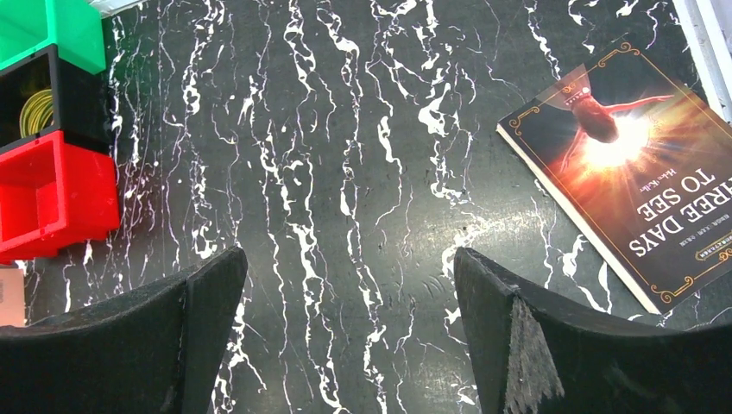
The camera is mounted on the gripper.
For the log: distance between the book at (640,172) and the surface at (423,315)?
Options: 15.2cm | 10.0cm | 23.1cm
23.1cm
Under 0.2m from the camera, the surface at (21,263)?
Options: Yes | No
No
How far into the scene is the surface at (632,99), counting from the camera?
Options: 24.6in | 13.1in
13.1in
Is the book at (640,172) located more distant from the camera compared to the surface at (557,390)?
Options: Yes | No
Yes
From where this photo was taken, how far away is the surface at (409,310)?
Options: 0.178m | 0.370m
0.370m
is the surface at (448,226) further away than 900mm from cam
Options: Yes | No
No
